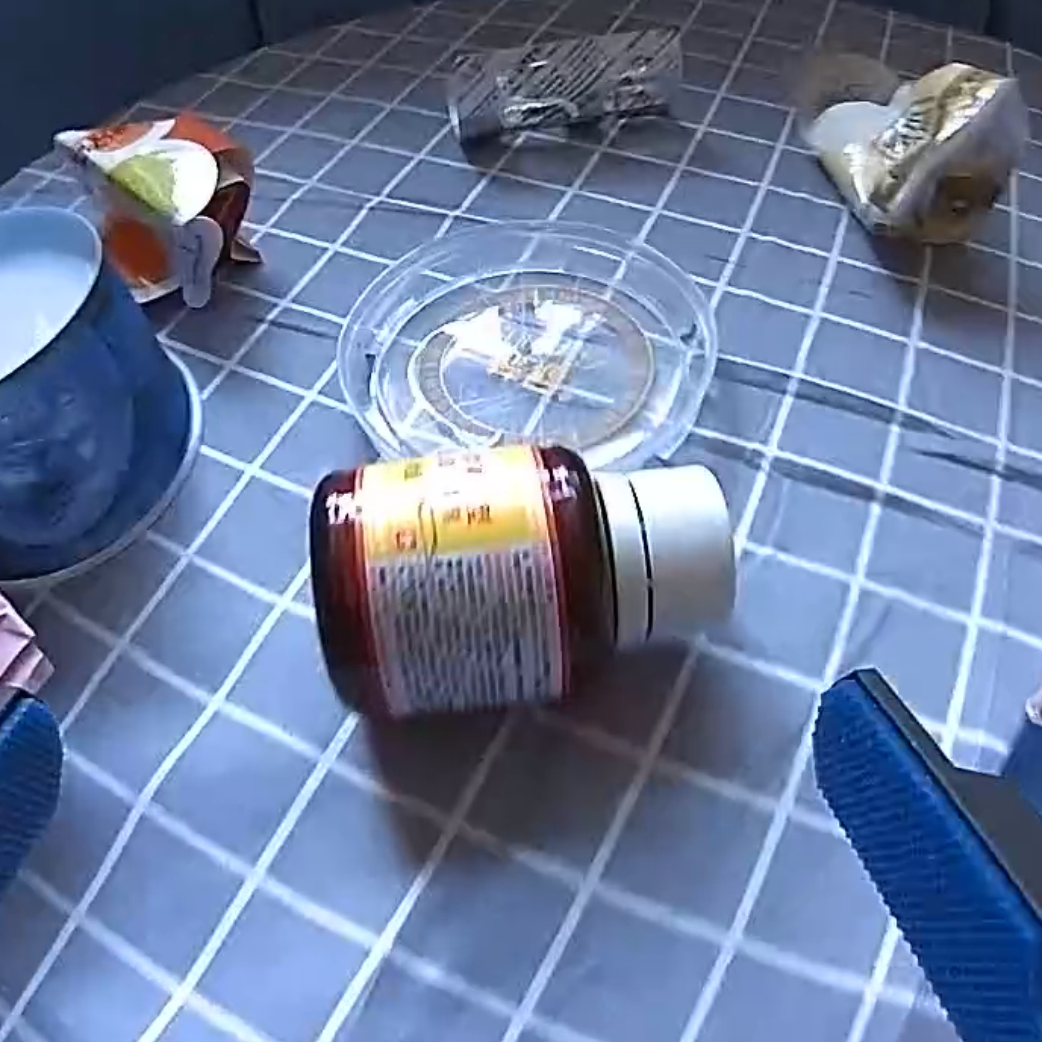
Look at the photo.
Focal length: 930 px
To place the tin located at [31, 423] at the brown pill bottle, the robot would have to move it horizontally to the right in the image.
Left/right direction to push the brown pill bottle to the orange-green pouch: left.
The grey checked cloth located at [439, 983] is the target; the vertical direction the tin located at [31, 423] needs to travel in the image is down.
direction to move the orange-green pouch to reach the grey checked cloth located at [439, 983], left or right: right
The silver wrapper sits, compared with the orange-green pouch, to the right in the photo.
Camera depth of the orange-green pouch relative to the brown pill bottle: farther.
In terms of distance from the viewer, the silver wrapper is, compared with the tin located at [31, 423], farther.
